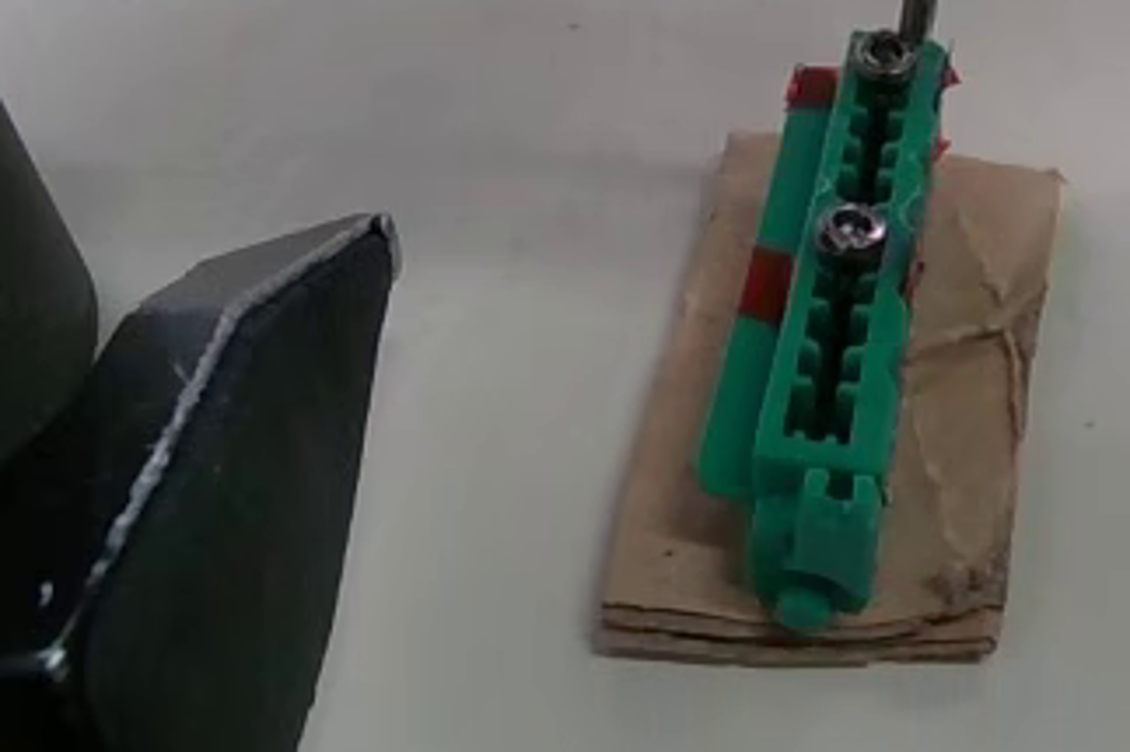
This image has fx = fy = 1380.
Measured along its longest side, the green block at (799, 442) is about 45 millimetres.
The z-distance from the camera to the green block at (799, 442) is 90 millimetres.
